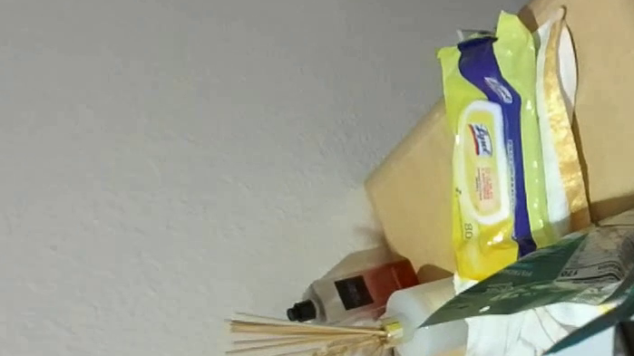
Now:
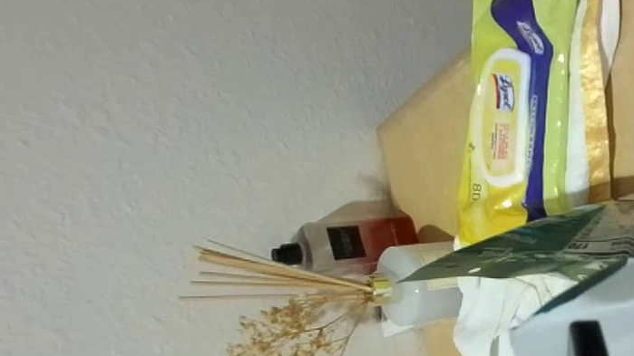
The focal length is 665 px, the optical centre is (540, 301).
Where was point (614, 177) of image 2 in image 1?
[591, 202]
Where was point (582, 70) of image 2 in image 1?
[549, 113]
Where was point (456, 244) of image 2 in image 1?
[456, 280]
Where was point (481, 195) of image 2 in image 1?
[473, 233]
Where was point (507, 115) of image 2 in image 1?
[487, 160]
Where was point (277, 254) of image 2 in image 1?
[292, 313]
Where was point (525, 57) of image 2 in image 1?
[496, 107]
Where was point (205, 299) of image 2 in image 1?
out of view
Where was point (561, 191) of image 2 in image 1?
[546, 222]
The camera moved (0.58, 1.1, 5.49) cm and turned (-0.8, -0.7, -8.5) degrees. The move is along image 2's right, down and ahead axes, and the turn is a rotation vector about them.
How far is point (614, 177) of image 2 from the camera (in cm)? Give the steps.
Match in image 1: (591, 202)
Lens distortion: small
Corrected for the turn = (591, 202) rotated by (0.8, 0.7, 8.5) degrees = (614, 202)
Shift in y = 202 - 177 = 25 px
Pixels from centre = 202 - 301 = -99 px
Depth = (focal length · move down - pixels from centre · move ahead) / shift = (665 · 1.1 - (-99) · 5.49) / 25 = (731.5 - (-543.51)) / 25 = 1275.01 / 25 = 51.0 cm
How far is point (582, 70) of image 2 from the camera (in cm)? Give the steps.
Match in image 1: (549, 113)
Lens distortion: small
Corrected for the turn = (549, 113) rotated by (0.8, 0.7, 8.5) degrees = (586, 107)
Shift in y = 107 - 70 = 37 px
Pixels from centre = 107 - 301 = -194 px
Depth = (focal length · move down - pixels from centre · move ahead) / shift = (665 · 1.1 - (-194) · 5.49) / 37 = (731.5 - (-1065.06)) / 37 = 1796.56 / 37 = 48.6 cm
